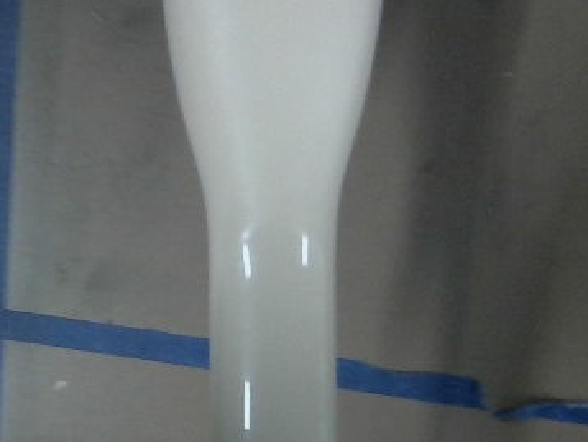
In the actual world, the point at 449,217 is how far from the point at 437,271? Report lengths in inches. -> 0.7 inches
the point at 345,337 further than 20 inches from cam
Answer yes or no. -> no
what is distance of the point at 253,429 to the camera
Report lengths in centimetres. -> 13.1 centimetres
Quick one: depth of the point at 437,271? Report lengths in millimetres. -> 230 millimetres
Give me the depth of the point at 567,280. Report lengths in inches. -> 9.2 inches
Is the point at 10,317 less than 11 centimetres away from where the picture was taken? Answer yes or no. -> no
